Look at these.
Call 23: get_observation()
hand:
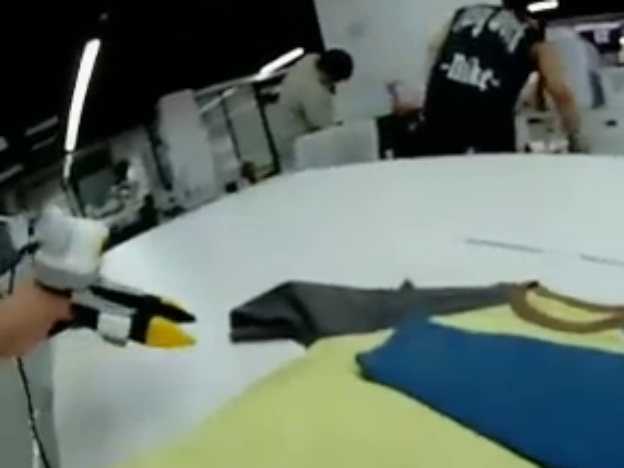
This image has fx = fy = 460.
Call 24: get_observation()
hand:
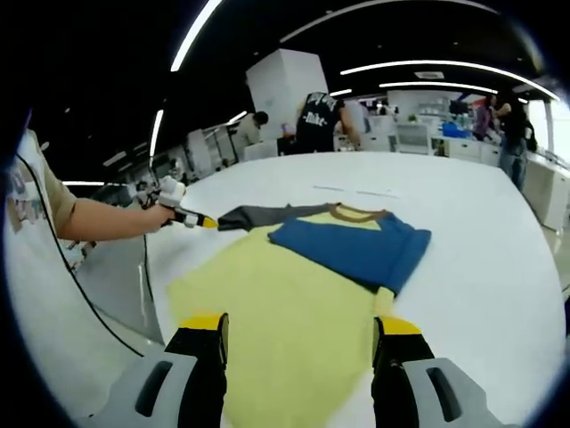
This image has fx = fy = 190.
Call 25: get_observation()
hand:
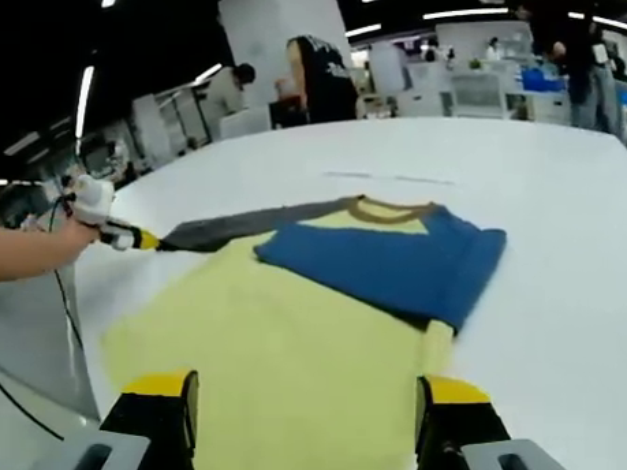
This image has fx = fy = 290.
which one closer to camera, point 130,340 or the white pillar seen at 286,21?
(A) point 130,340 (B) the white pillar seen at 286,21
(A)
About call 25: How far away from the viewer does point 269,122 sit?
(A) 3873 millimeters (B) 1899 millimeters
(B)
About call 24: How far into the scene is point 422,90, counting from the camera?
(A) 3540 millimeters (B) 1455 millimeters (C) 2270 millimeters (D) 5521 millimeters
(A)
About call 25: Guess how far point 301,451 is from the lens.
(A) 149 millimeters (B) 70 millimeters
(A)
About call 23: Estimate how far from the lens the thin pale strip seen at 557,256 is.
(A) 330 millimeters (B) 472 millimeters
(B)
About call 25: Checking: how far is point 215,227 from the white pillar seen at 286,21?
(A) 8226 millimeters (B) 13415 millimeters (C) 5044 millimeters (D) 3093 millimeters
(D)
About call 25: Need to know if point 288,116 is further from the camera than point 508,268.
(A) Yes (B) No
(A)
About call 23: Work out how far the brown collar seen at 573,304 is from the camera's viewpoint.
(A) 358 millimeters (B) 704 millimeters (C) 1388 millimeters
(A)
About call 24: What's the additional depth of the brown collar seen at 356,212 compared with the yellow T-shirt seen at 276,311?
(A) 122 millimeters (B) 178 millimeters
(B)
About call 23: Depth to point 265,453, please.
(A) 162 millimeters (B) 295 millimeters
(B)
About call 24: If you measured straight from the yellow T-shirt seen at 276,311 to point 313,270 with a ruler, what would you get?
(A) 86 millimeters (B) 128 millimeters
(A)
